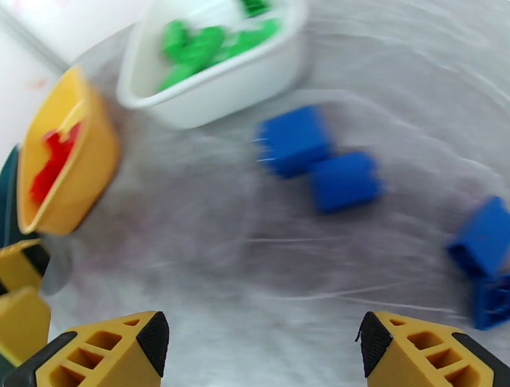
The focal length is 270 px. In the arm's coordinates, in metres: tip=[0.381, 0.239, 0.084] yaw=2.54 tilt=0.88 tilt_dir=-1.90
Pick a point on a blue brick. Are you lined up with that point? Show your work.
Blue brick: at (479, 249)
Going straight down, the gripper lands at: (303, 312)
Error right in the picture ≈ 0.108 m
Error up in the picture ≈ 0.022 m
Picture right, in the arm's axes = (cos(yaw), sin(yaw)) = (cos(2.54), sin(2.54)) = (-0.824, 0.566)
Picture up, in the arm's axes = (-sin(yaw), cos(yaw)) = (-0.566, -0.824)
Move = error right × picture right + error up × picture up = 0.108 × (-0.824, 0.566) + 0.022 × (-0.566, -0.824) = (-0.101, 0.043) m
Target = tip + move = (0.381, 0.239) + (-0.101, 0.043) = (0.280, 0.282) m
Length of the move = √((-0.101)² + 0.043²) = 0.110 m
Lined up (within 0.02 m)? 0.110 ≥ 0.02, so no
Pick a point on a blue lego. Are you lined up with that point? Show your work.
Blue lego: at (344, 182)
Going straight down, the gripper lands at: (303, 312)
Error right in the picture ≈ 0.033 m
Error up in the picture ≈ 0.077 m
Picture right, in the arm's axes = (cos(yaw), sin(yaw)) = (cos(2.54), sin(2.54)) = (-0.824, 0.566)
Picture up, in the arm's axes = (-sin(yaw), cos(yaw)) = (-0.566, -0.824)
Move = error right × picture right + error up × picture up = 0.033 × (-0.824, 0.566) + 0.077 × (-0.566, -0.824) = (-0.071, -0.045) m
Target = tip + move = (0.381, 0.239) + (-0.071, -0.045) = (0.310, 0.194) m
Length of the move = √((-0.071)² + (-0.045)²) = 0.084 m
Lined up (within 0.02 m)? 0.084 ≥ 0.02, so no
